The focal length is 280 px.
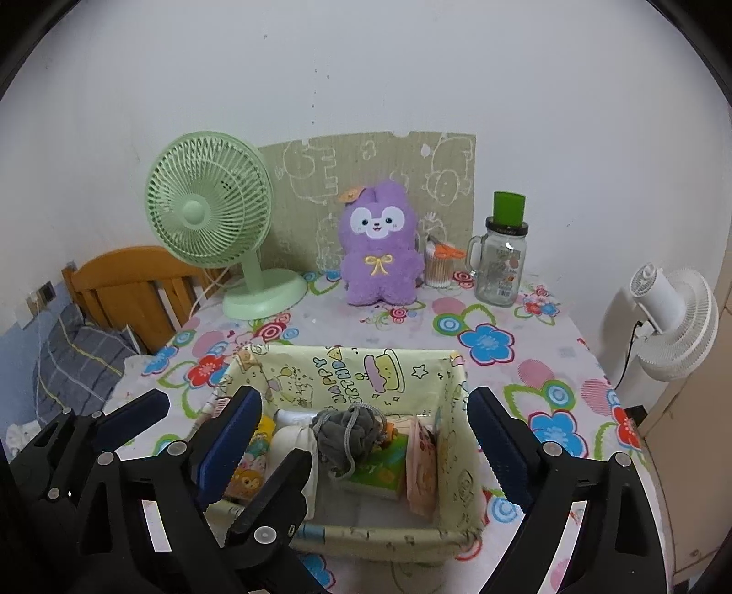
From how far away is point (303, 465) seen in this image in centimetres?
10.0

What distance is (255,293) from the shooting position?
0.496 m

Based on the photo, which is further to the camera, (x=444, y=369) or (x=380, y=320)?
(x=380, y=320)

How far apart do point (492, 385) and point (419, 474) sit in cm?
16.3

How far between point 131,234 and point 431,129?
81.9 cm

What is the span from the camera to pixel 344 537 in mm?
108

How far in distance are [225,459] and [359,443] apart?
5.26 inches

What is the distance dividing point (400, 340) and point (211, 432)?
0.332m

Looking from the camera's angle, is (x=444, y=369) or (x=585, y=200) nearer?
(x=444, y=369)

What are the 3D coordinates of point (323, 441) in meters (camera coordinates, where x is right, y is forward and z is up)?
(-0.031, 0.199, -0.099)

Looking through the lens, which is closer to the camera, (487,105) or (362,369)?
(362,369)

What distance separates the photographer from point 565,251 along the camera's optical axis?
1.651ft

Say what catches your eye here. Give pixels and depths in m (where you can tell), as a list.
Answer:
- purple plush rabbit (380, 246): 0.438 m
- green desk fan (215, 214): 0.326 m
- pink packet (421, 475): 0.191 m
- green cap (509, 209): 0.361 m
- white fan (673, 319)
- pale yellow fabric storage box (366, 366): 0.235 m

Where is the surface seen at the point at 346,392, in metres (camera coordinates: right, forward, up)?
(-0.016, 0.252, -0.073)

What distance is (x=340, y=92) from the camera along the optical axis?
39.8 cm

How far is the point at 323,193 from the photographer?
0.515 metres

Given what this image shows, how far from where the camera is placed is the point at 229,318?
47.5 cm

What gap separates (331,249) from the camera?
1.905 ft
